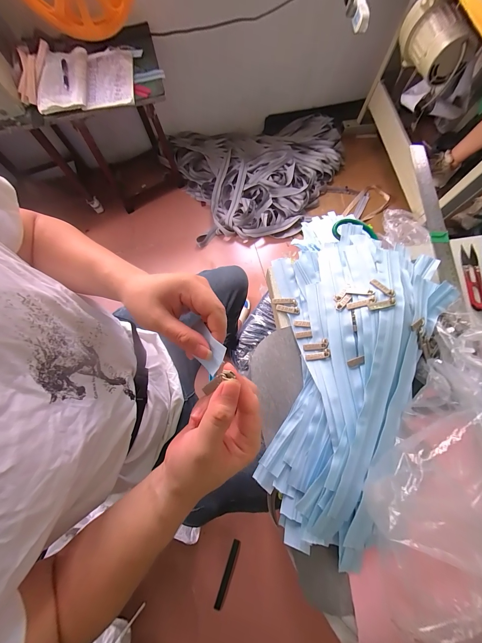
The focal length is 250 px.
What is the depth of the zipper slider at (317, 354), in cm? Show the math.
Opposite edges: (305, 359), (330, 352)
True size: about 3.9 cm
Size in the image = sqrt((330 - 305)^2 + (359 - 352)^2) = 26 px
Distance from the camera = focal length * true size / size in the image = 250 * 3.9 / 26 = 37.5 cm
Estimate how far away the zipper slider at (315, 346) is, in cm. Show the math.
Opposite edges: (303, 349), (328, 343)
True size: about 3.9 cm
Size in the image = sqrt((328 - 303)^2 + (349 - 343)^2) = 26 px
Distance from the camera = focal length * true size / size in the image = 250 * 3.9 / 26 = 37.5 cm
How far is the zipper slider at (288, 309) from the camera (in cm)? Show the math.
Opposite edges: (275, 307), (299, 310)
True size: about 4.0 cm
Size in the image = sqrt((299 - 275)^2 + (310 - 307)^2) = 24 px
Distance from the camera = focal length * true size / size in the image = 250 * 4.0 / 24 = 41.7 cm
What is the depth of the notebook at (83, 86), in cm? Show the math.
Opposite edges: (39, 84), (133, 73)
True size: about 31.7 cm
Size in the image = sqrt((133 - 39)^2 + (84 - 73)^2) = 95 px
Distance from the camera = focal length * true size / size in the image = 250 * 31.7 / 95 = 83.4 cm
